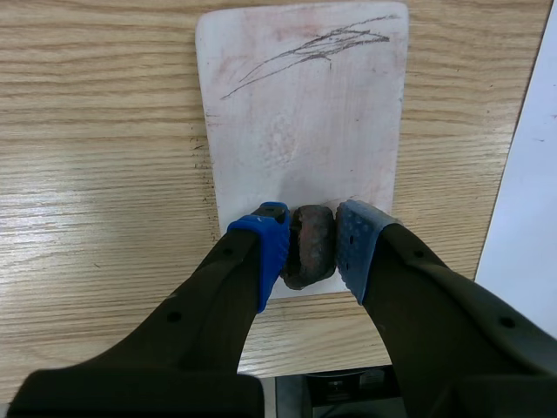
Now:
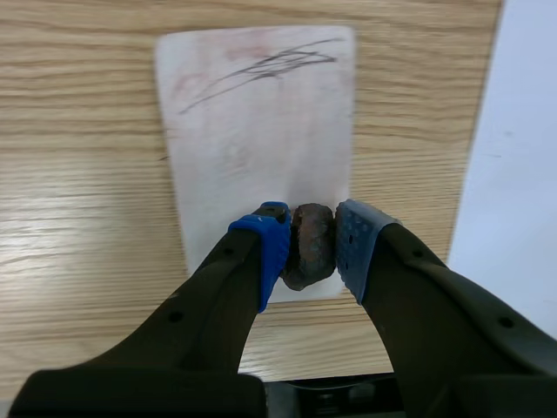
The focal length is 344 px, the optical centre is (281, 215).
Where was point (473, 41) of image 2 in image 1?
[527, 17]
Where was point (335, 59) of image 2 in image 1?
[388, 38]
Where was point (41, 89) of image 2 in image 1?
[68, 74]
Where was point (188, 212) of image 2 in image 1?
[227, 203]
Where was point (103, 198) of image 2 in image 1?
[132, 191]
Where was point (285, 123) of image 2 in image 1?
[332, 108]
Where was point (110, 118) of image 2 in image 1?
[142, 105]
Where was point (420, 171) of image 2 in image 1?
[462, 158]
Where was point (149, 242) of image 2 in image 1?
[180, 236]
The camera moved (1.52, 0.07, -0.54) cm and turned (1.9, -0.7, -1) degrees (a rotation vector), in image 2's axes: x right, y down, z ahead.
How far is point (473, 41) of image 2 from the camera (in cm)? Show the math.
Same point in image 1: (527, 17)
Lens distortion: small
Without the rotation = (527, 17) rotated by (-1.9, 0.7, 1) degrees = (532, 35)
Parallax in x = 532 − 473 = 59 px
Pixels from centre = 532 − 281 = 251 px
Depth = (focal length × move right − pixels from centre × move ahead) ÷ parallax = (344 × 1.52 − 251 × (-0.54)) ÷ 59 = (522.88 − (-135.54)) ÷ 59 = 658.42 ÷ 59 = 11.2 cm
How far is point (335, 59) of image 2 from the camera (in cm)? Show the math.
Same point in image 1: (388, 38)
Lens distortion: small
Without the rotation = (388, 38) rotated by (-1.9, 0.7, 1) degrees = (394, 53)
Parallax in x = 394 − 335 = 59 px
Pixels from centre = 394 − 281 = 113 px
Depth = (focal length × move right − pixels from centre × move ahead) ÷ parallax = (344 × 1.52 − 113 × (-0.54)) ÷ 59 = (522.88 − (-61.02)) ÷ 59 = 583.9 ÷ 59 = 9.9 cm
